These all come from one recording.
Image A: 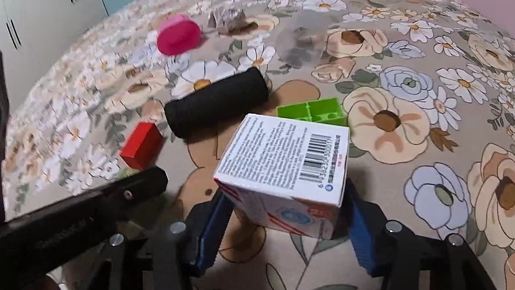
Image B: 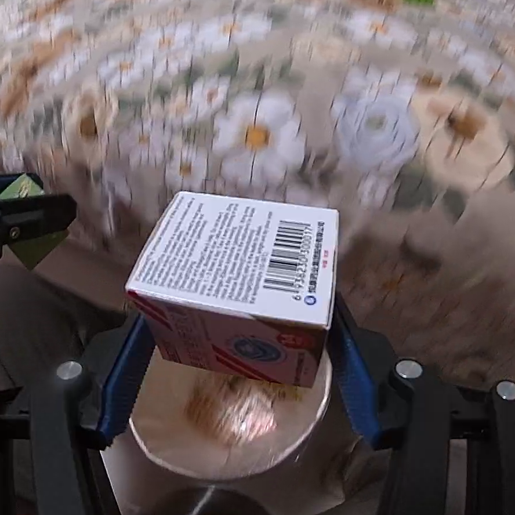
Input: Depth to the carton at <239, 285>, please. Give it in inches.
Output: 3.4 inches.
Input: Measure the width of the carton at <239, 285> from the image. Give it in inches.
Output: 2.1 inches.
